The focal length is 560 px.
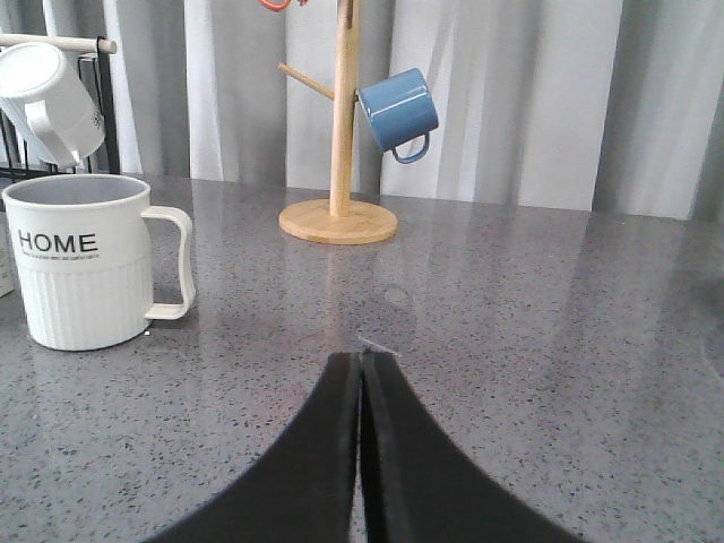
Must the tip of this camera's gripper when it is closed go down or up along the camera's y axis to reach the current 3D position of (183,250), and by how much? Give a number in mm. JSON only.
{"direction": "up", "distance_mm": 37}

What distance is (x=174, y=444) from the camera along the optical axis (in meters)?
0.285

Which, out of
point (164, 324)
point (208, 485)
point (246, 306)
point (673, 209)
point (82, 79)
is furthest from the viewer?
point (673, 209)

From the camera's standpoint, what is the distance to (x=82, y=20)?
2.424 feet

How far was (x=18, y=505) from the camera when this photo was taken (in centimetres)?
24.4

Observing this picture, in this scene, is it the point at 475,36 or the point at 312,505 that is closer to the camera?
the point at 312,505

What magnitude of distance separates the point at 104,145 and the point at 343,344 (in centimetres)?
41.7

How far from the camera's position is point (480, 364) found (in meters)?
0.369

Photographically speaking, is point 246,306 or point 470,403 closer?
point 470,403

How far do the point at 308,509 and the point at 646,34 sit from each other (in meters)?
0.751

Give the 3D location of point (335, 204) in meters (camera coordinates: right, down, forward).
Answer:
(-0.025, -0.060, 0.616)

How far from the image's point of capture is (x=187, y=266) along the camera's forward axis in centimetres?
37.6

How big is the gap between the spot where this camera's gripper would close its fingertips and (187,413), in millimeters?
220

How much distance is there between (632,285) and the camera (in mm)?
513

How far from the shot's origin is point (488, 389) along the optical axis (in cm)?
34.3

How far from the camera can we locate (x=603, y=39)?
0.656 metres

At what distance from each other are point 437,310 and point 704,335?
0.660ft

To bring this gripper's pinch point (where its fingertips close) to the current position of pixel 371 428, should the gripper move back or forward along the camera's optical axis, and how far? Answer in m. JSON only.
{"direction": "back", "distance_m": 0.033}

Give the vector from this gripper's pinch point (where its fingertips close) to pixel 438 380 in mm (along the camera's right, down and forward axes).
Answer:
(47, 45, 233)

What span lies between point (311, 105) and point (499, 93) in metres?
0.241

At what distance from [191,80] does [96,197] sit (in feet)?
1.306

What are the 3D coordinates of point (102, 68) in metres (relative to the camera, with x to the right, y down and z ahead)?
(-0.274, -0.203, 0.602)

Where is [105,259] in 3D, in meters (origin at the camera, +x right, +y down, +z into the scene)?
(-0.152, 0.001, 0.338)

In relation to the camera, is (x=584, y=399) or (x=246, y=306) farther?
(x=246, y=306)

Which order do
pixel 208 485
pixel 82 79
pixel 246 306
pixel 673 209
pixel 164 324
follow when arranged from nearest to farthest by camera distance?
pixel 208 485, pixel 164 324, pixel 246 306, pixel 82 79, pixel 673 209

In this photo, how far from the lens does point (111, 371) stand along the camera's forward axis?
337mm

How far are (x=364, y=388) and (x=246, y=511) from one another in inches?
1.40
